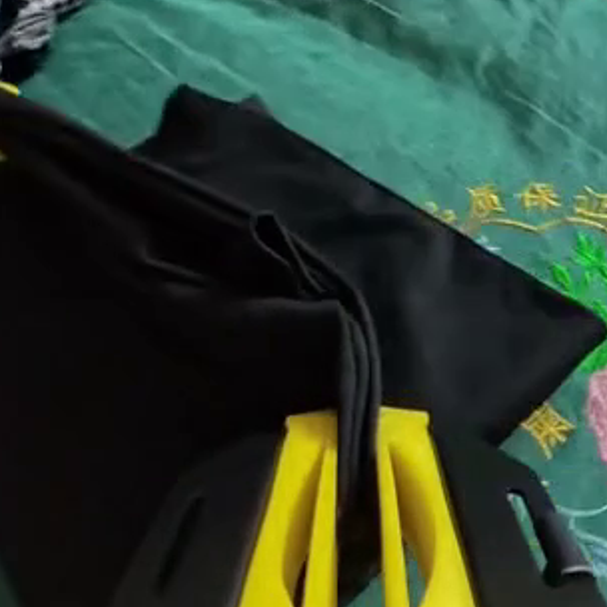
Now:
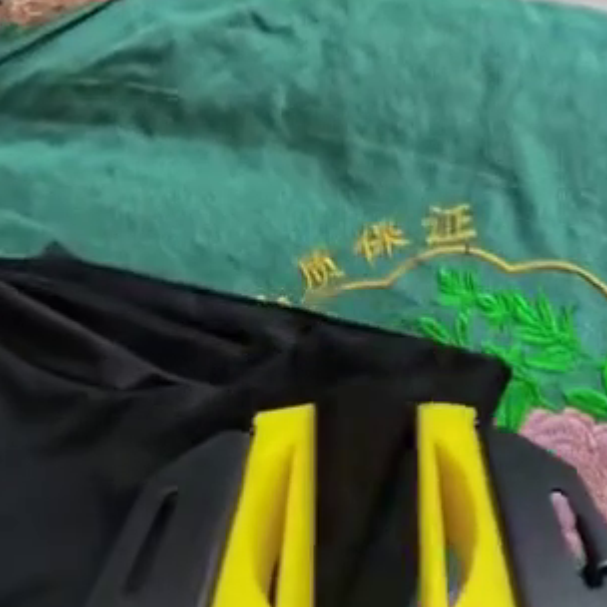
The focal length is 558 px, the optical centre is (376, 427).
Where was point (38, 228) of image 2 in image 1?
[240, 81]
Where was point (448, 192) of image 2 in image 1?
[602, 180]
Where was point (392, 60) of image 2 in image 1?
[588, 60]
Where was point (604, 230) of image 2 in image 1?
out of view
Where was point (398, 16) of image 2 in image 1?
[601, 25]
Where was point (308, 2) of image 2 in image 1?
out of view
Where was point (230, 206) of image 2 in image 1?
[421, 125]
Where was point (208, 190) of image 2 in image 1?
[404, 105]
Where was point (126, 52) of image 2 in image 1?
out of view
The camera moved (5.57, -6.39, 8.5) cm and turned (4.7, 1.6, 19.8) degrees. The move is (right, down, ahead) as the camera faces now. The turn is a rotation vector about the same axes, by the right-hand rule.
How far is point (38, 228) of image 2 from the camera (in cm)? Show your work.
In image 1: (240, 81)
Lens distortion: too large to triangulate
Depth by eye ≈ 48.9 cm
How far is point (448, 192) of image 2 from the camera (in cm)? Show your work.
In image 1: (602, 180)
Lens distortion: too large to triangulate
Depth by eye ≈ 37.8 cm
